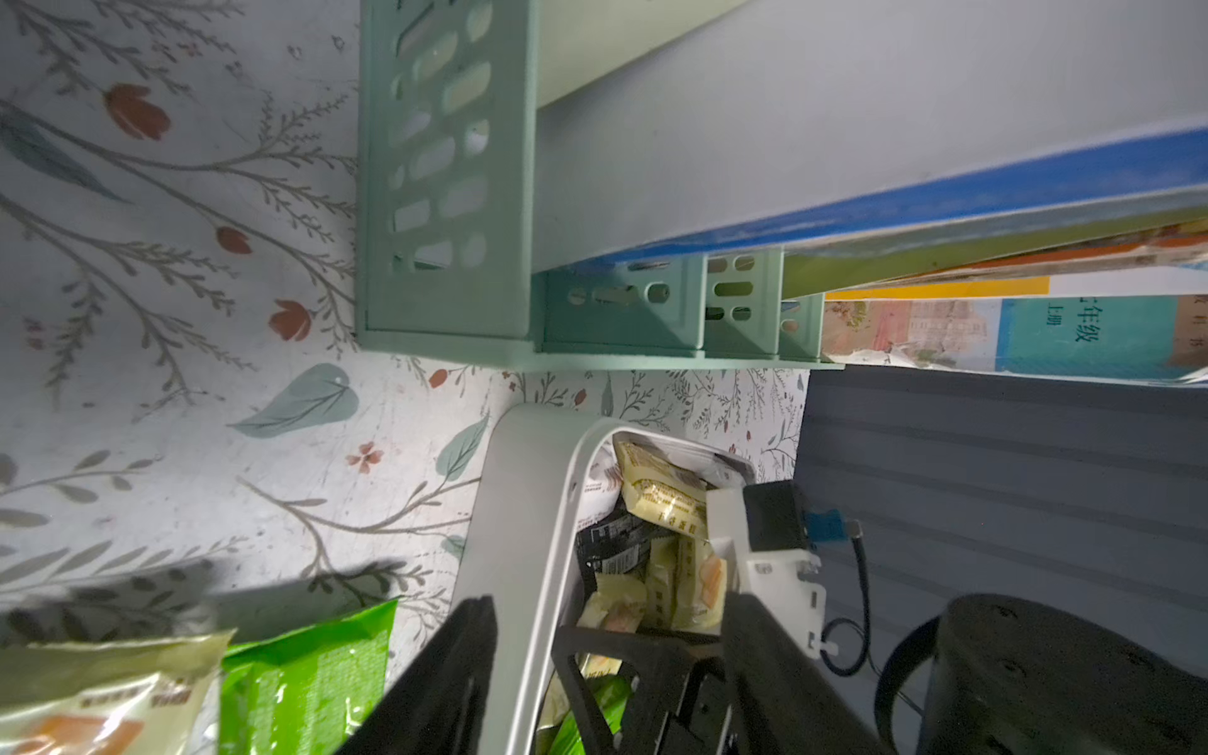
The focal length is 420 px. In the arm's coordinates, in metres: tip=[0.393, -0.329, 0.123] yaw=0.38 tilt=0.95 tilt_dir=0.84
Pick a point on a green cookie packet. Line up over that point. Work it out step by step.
Green cookie packet: at (304, 682)
Going straight down, the gripper lands at: (388, 503)
Error right in the picture ≈ -0.033 m
Error up in the picture ≈ -0.040 m
Picture right, in the arm's axes = (cos(yaw), sin(yaw)) = (cos(0.38), sin(0.38)) = (0.929, 0.371)
Picture up, in the arm's axes = (-sin(yaw), cos(yaw)) = (-0.371, 0.929)
Move = error right × picture right + error up × picture up = -0.033 × (0.929, 0.371) + (-0.040) × (-0.371, 0.929) = (-0.016, -0.049) m
Target = tip + move = (0.393, -0.329) + (-0.016, -0.049) = (0.377, -0.378) m
Length of the move = √((-0.016)² + (-0.049)²) = 0.052 m
Lined up before the move (within 0.02 m)? 0.052 ≥ 0.02, so no
